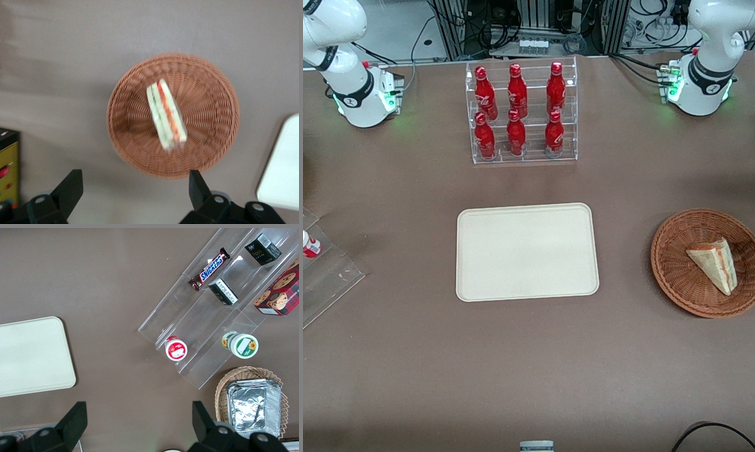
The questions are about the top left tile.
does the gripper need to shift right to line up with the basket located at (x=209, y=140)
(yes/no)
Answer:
Yes
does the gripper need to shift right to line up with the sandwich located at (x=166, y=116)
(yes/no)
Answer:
Yes
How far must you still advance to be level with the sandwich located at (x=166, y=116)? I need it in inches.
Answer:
7.8 in
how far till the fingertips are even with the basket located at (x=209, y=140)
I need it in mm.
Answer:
276 mm
